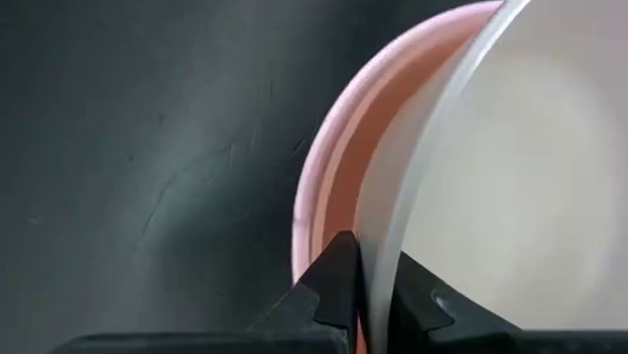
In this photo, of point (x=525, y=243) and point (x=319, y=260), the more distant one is point (x=525, y=243).
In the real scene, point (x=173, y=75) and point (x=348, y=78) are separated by 84 millimeters, point to point.
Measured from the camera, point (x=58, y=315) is 173 millimeters away.
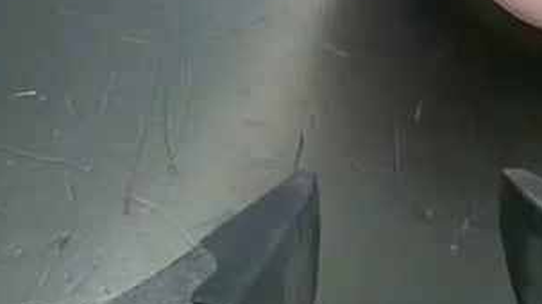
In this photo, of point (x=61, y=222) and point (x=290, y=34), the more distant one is point (x=290, y=34).
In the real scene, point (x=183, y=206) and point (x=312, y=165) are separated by 40 millimeters, point to point.
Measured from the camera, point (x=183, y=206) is 172 millimeters away.
